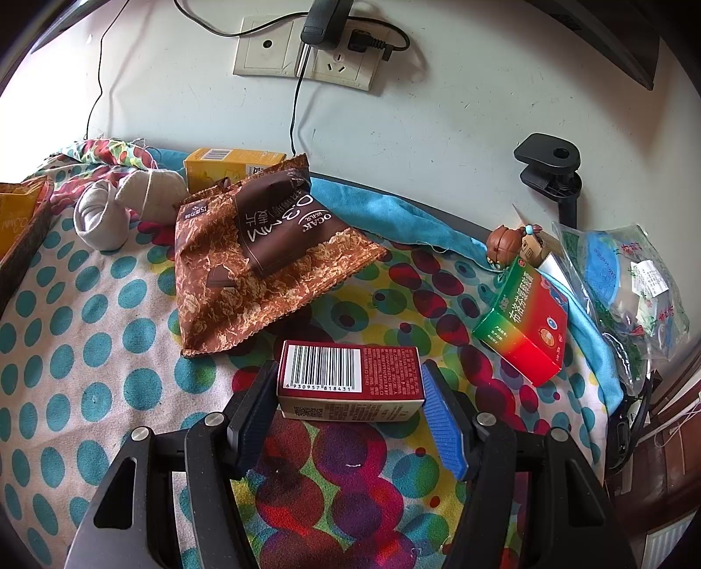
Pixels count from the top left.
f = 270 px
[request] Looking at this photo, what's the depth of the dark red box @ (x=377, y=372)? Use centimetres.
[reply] 11.0
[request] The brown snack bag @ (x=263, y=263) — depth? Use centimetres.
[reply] 13.1
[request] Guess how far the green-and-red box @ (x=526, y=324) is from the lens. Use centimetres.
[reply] 16.3
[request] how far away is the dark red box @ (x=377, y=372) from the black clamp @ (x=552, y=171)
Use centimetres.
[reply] 26.8
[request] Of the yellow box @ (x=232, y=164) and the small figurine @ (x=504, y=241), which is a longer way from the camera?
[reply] small figurine
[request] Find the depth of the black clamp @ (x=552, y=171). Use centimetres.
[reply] 19.6
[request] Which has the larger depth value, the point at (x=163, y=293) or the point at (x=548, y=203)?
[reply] point at (x=548, y=203)
